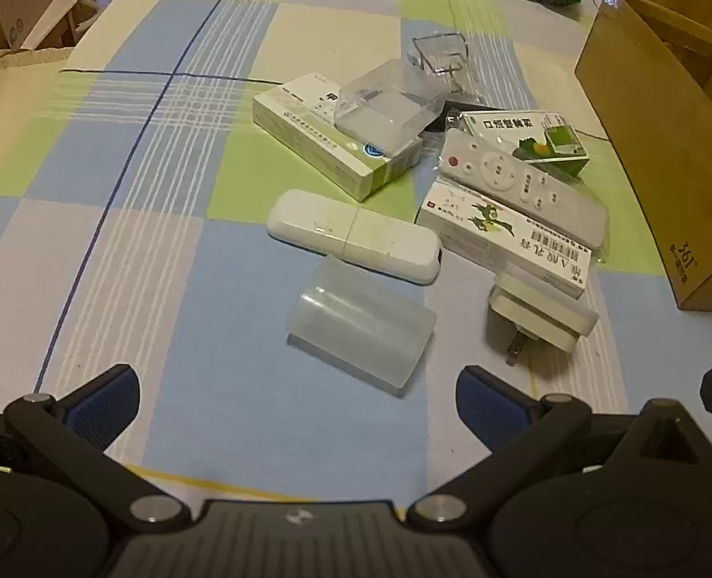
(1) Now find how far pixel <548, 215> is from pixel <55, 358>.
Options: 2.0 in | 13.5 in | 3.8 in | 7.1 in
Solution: 13.5 in
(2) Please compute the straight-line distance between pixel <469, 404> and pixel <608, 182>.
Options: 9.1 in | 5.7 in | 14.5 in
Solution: 14.5 in
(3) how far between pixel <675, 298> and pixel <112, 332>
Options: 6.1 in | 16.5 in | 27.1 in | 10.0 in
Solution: 16.5 in
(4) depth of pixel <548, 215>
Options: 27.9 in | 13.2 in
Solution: 13.2 in
